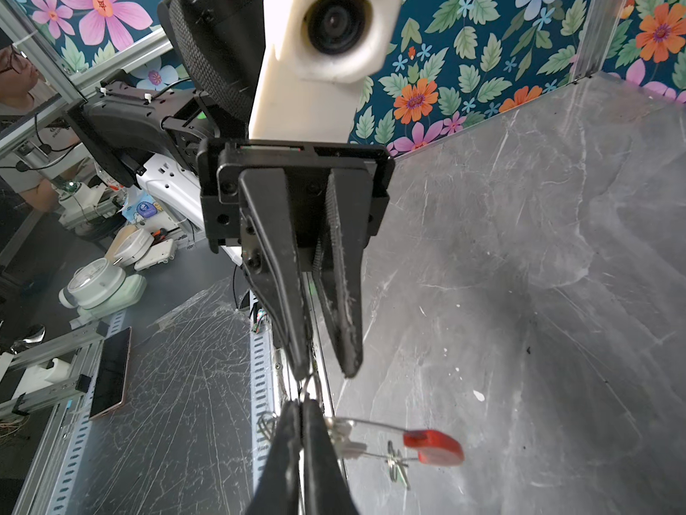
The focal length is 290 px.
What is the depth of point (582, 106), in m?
0.583
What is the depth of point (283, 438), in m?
0.074
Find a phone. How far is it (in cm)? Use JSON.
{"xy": [110, 378], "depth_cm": 57.7}
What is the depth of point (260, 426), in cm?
42.5
